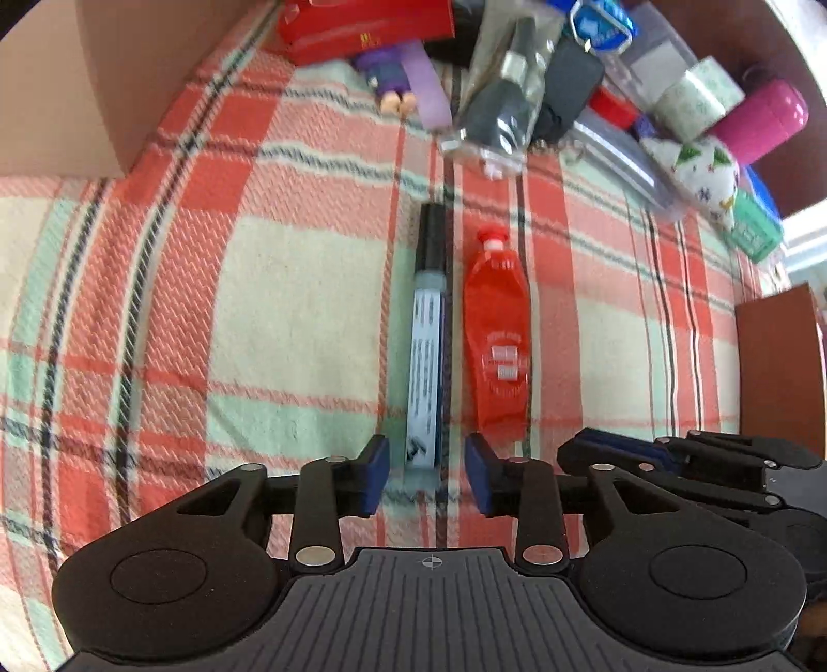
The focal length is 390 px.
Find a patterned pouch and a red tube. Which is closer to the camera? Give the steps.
Patterned pouch: at (697, 165), depth ~ 24.0 cm
Red tube: at (497, 336), depth ~ 19.1 cm
Compare the depths: 19.1 < 24.0
Closer to the camera: red tube
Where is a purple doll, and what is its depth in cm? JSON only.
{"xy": [392, 77], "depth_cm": 19.4}
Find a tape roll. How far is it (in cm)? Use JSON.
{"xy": [693, 93], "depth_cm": 20.2}
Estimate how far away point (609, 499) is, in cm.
7.7
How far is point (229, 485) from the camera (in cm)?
8.2
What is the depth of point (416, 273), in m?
0.180
